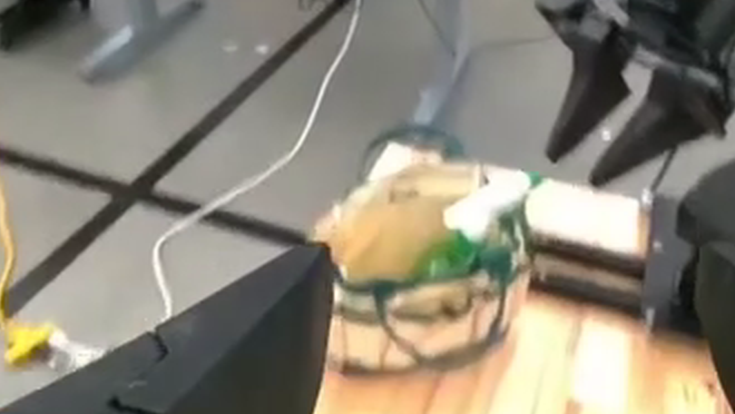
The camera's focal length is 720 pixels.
distance from camera to point (468,141)? Reply in plain English. Point (468,141) sits about 7.9ft away.
distance the bag at pixel (417,250) and point (179,148)
Reply in plain English. Somewhere around 6.1ft.
Which has the larger distance to the camera, the bag at pixel (417,250) or point (181,150)? Reply in plain English. Point (181,150) is farther.
Which is at less depth: point (121,130) or point (299,334)? Reply in plain English. I'd say point (299,334).
Give the depth of point (179,148) relative to the camera. Reply in plain English. Its depth is about 7.8ft.
